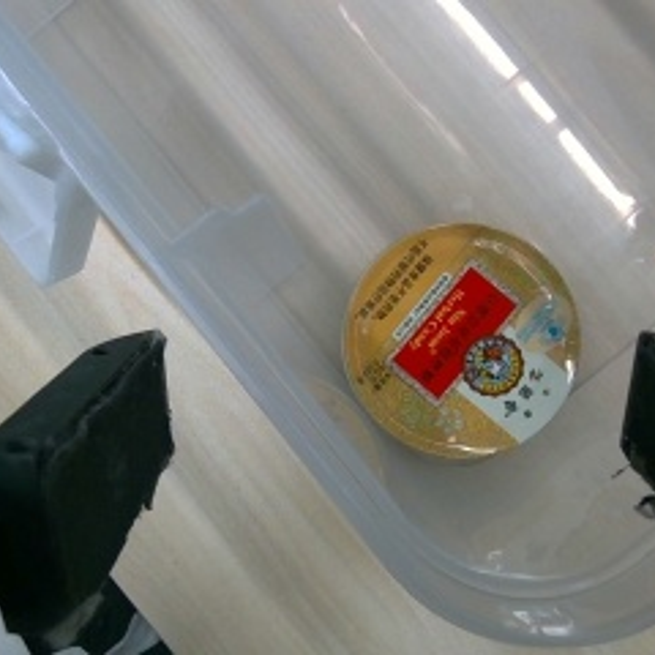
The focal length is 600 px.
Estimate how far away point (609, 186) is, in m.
0.200
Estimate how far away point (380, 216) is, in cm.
20.1
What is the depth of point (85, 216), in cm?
12.2
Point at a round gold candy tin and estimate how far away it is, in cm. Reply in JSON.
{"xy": [459, 339], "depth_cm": 17.2}
